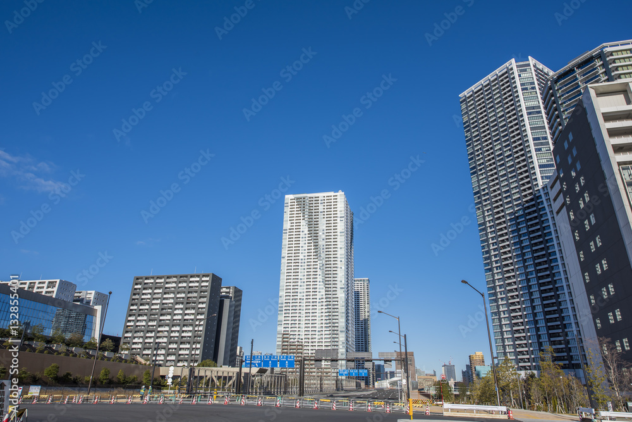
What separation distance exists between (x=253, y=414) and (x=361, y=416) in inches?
311

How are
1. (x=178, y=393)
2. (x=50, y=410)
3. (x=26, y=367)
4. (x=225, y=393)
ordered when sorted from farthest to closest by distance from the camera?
(x=225, y=393)
(x=178, y=393)
(x=26, y=367)
(x=50, y=410)

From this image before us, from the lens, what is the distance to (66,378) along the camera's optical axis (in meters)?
49.9

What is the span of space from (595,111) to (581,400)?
39679mm

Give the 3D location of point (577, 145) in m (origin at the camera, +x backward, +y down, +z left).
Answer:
(-59.41, -10.67, -42.41)

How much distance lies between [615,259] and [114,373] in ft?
258

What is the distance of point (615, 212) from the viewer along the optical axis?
4875 cm

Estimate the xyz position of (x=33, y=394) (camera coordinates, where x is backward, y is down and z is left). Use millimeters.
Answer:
(-35125, 17588, 27140)

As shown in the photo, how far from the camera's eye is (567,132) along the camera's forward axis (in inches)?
2517

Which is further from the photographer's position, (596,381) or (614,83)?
(614,83)

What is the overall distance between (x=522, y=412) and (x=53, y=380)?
57.3 m

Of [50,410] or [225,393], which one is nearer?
[50,410]

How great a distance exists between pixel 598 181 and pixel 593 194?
2.61 meters

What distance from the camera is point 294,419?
2261cm

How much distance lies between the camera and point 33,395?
35.1 meters

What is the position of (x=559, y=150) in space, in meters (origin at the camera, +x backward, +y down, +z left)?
(-67.19, -11.02, -44.60)

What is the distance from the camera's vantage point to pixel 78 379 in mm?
52375

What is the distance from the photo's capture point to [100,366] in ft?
194

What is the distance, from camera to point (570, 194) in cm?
6241

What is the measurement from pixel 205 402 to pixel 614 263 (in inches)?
2210

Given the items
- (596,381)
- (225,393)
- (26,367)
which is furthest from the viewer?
(225,393)

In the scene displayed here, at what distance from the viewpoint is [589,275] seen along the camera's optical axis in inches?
2244

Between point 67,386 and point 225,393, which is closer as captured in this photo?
point 67,386
